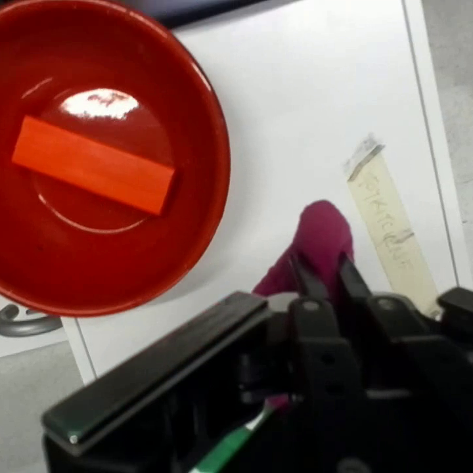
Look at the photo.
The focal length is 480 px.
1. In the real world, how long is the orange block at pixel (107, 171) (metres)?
0.087 m.
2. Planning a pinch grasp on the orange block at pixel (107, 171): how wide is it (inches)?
1.1 in.
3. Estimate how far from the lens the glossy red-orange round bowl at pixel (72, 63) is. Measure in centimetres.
26.2 cm.
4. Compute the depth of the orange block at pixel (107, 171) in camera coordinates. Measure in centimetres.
27.3 cm.
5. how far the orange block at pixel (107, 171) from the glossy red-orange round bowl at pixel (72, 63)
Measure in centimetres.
6.1 cm.
